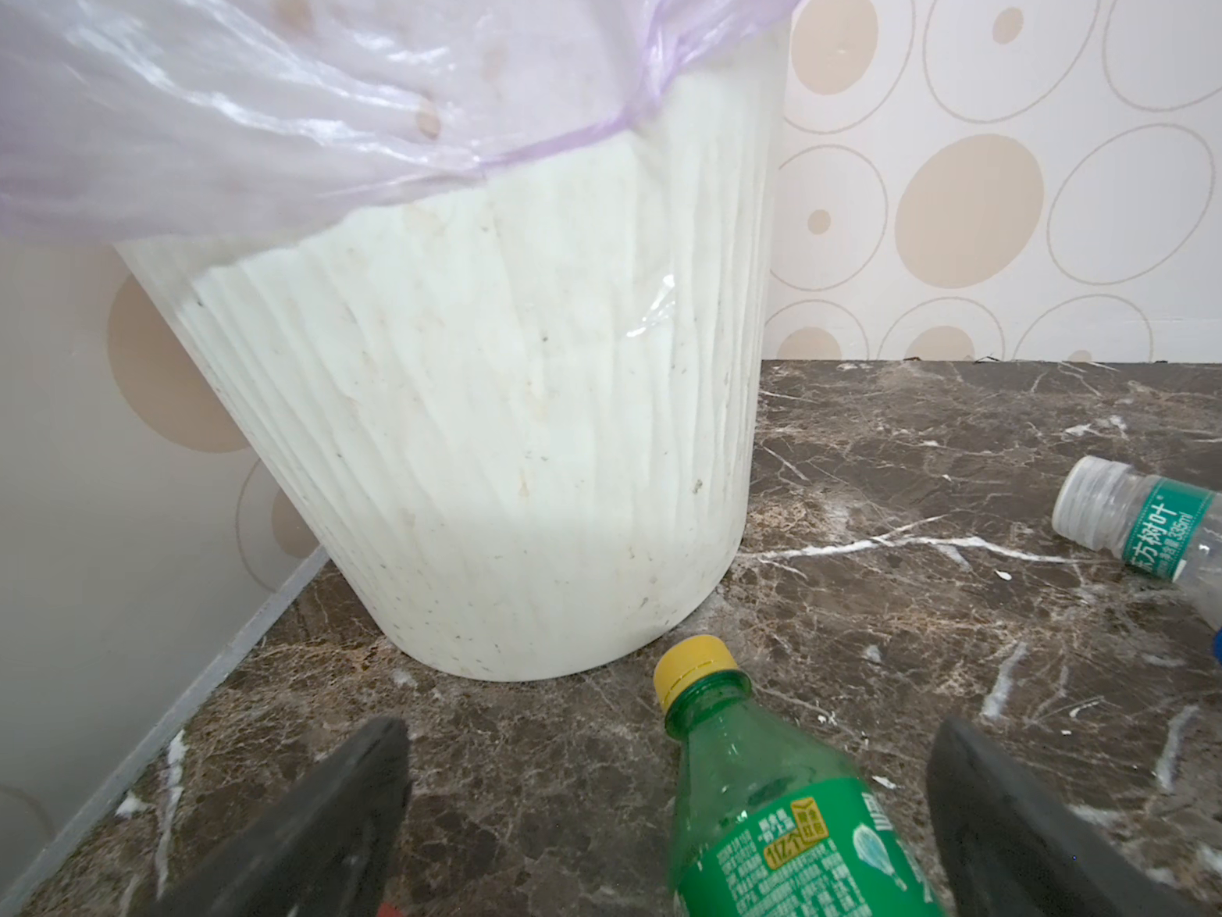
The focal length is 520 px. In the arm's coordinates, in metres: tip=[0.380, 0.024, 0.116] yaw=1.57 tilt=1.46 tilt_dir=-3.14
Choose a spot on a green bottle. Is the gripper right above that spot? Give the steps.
Green bottle: at (786, 840)
Going straight down, the gripper lands at: (682, 901)
Gap right in the image ~ 0.026 m
Gap up in the image ~ 0.006 m
Image right, in the arm's axes = (cos(yaw), sin(yaw)) = (cos(1.57), sin(1.57)) = (0.001, 1.000)
Image up, in the arm's axes = (-sin(yaw), cos(yaw)) = (-1.000, 0.001)
Move = gap right * image right + gap up * image up = 0.026 * (0.001, 1.000) + 0.006 * (-1.000, 0.001) = (-0.006, 0.026) m
Target = tip + move = (0.380, 0.024) + (-0.006, 0.026) = (0.374, 0.050) m
Length of the move = sqrt((-0.006)**2 + 0.026**2) = 0.027 m
Lined up (within 0.02 m)? 0.027 >= 0.02, so no
